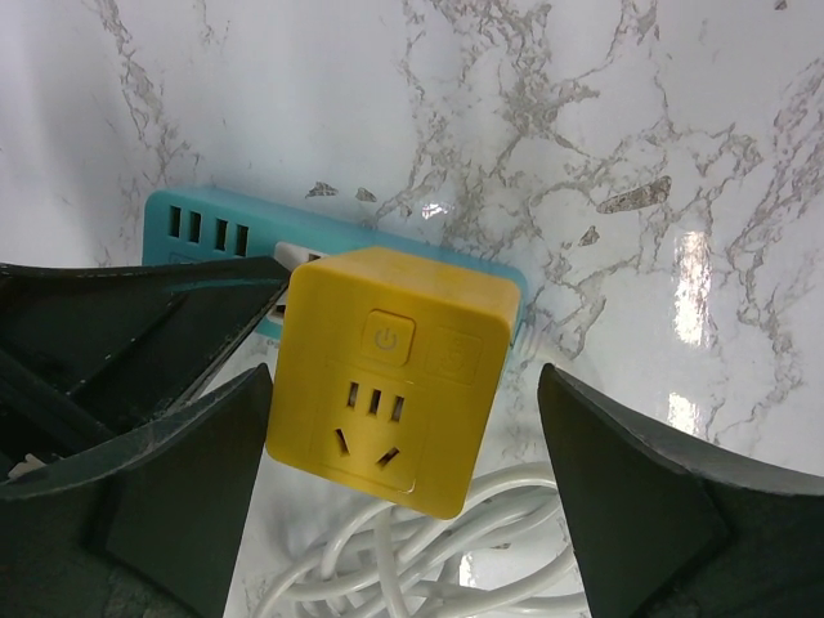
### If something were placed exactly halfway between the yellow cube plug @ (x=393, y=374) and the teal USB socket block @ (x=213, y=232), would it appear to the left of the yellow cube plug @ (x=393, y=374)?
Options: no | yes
yes

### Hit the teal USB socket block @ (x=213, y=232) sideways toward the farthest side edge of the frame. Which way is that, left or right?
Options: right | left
right

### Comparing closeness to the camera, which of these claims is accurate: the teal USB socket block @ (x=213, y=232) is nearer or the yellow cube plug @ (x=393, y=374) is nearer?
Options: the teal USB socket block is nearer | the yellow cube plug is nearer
the yellow cube plug is nearer

